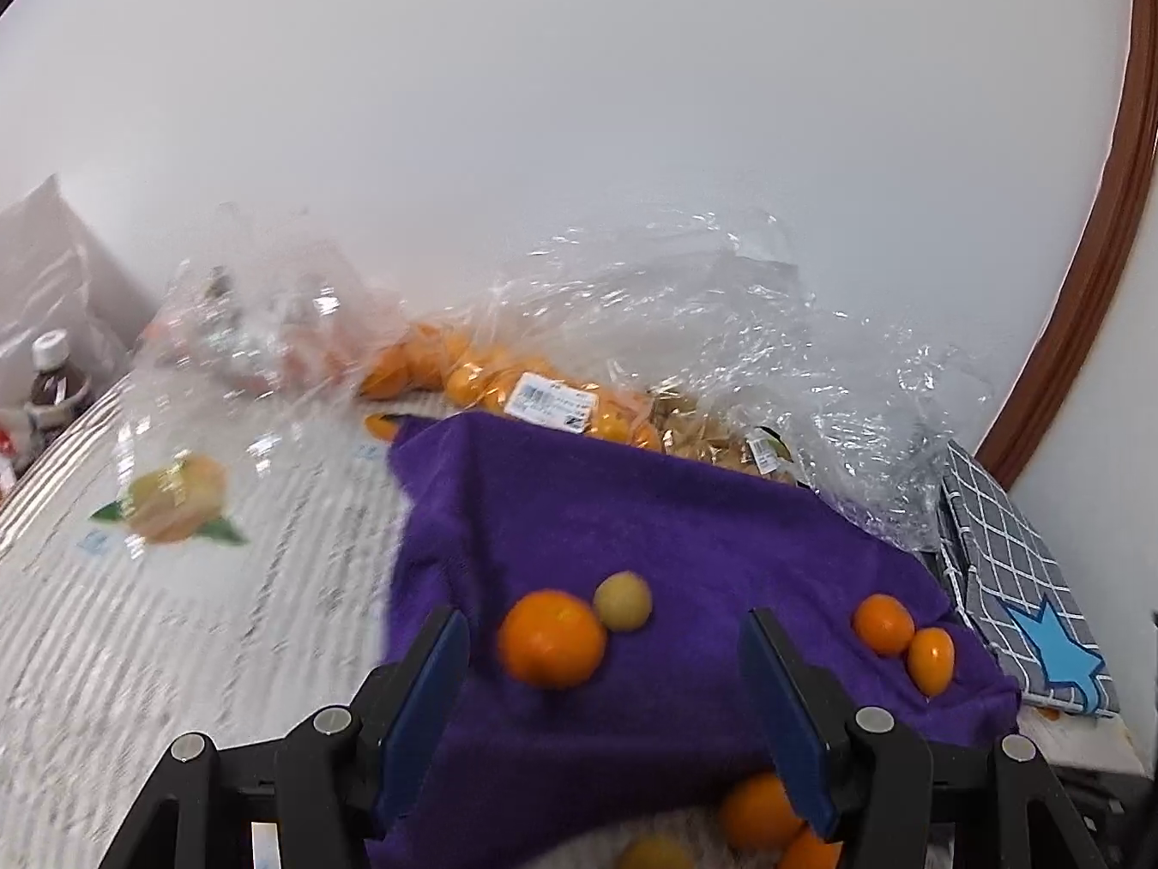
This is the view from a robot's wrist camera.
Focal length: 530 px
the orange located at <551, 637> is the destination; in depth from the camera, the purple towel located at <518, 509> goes closer
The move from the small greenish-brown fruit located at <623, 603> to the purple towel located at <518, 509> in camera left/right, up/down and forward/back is 56 millimetres left, 38 millimetres up and 60 millimetres forward.
